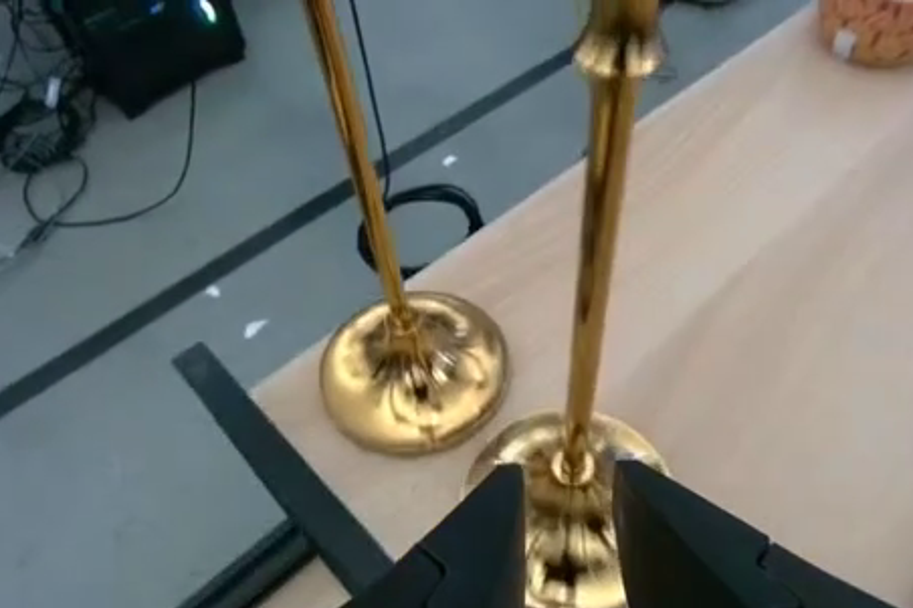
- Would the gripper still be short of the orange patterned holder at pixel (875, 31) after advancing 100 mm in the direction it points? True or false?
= True
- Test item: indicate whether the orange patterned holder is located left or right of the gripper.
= right
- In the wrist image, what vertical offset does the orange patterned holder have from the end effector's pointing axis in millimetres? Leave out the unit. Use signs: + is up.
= +103
